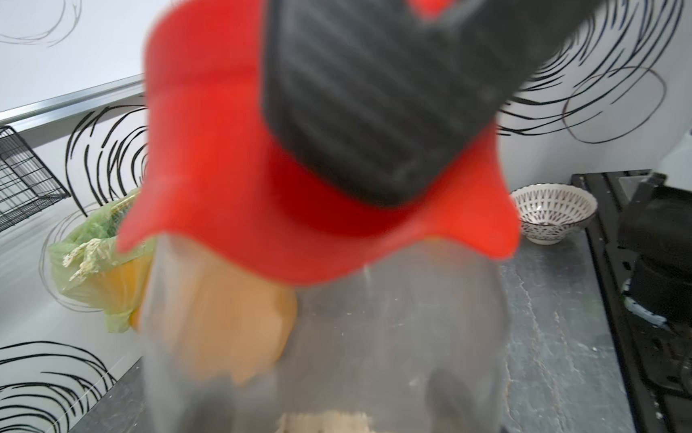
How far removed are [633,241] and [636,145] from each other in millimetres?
346

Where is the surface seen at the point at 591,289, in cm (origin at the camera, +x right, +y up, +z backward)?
(32.1, -9.0, -37.0)

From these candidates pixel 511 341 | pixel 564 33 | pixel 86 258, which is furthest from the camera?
pixel 511 341

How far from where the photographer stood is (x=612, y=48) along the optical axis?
46.0cm

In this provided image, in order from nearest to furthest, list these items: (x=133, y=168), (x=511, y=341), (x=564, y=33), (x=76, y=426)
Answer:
1. (x=564, y=33)
2. (x=511, y=341)
3. (x=76, y=426)
4. (x=133, y=168)

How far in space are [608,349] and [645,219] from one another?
5.50 inches

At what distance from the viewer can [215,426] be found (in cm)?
6.9

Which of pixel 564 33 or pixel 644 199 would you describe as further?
pixel 644 199

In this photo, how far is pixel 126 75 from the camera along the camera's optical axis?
1.731 feet

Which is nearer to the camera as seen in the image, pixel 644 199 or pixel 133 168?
pixel 644 199

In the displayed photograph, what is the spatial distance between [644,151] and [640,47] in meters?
0.17

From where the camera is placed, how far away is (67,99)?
435 millimetres

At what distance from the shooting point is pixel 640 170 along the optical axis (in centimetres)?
52.2

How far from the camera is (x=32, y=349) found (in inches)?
16.29

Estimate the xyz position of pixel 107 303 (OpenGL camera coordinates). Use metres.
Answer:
(-0.278, -0.095, -0.297)

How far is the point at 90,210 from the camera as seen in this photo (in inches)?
18.95

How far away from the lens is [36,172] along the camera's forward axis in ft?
1.38

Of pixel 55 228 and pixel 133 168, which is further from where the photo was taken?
pixel 133 168

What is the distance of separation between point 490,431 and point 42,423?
0.69 meters

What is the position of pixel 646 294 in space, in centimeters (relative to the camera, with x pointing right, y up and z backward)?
(32.5, -7.9, -30.9)

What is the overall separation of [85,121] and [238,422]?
56.7 centimetres

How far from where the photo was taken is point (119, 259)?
0.879 ft

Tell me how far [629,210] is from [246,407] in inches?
15.83
